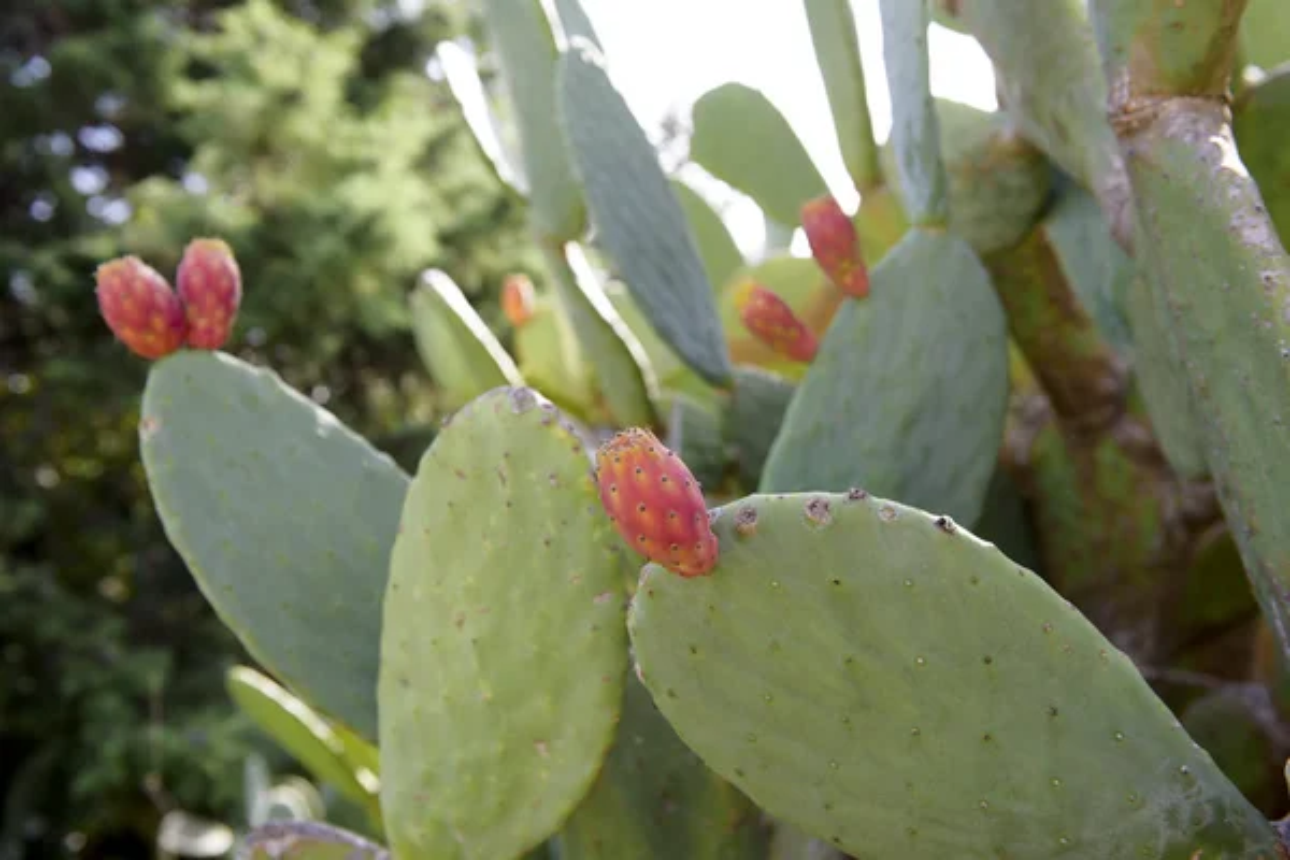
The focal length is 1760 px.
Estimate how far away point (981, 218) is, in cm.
113.1
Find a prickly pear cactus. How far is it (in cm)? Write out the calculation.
Position in the image: (278, 521)
Opposite edges: (188, 353), (373, 736)
Size in the image = √((373 - 188)² + (736 - 353)²) = 425 px
Physical size ≈ 25.4 cm
Depth = focal length × physical size / size in the image = 1760 × 25.4 / 425 = 105.2 cm
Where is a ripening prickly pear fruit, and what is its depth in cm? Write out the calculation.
Position in the image: (656, 504)
Opposite edges: (613, 437), (701, 575)
Size in the image = √((701 - 613)² + (575 - 437)²) = 164 px
Physical size ≈ 7.1 cm
Depth = focal length × physical size / size in the image = 1760 × 7.1 / 164 = 76.2 cm
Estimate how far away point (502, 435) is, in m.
0.887
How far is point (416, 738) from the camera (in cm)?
93.5
